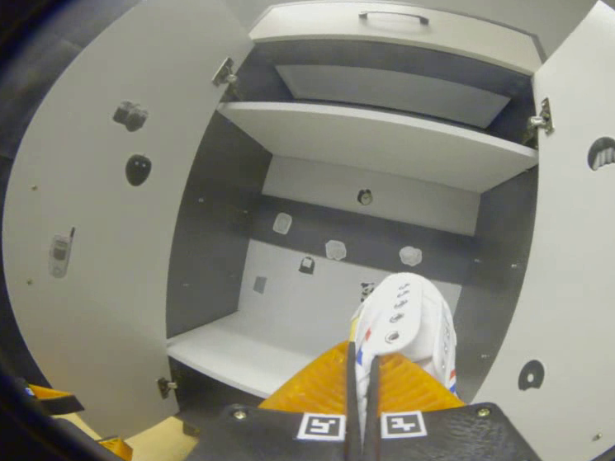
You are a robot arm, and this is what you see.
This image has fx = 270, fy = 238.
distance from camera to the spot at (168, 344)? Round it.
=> Approximately 0.36 m.
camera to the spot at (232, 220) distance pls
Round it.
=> Its depth is about 0.54 m.
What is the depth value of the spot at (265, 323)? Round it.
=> 0.61 m or so.
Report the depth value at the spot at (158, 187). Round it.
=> The camera is 0.30 m from the spot at (158, 187).
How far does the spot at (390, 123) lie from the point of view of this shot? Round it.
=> I'd say 0.32 m.
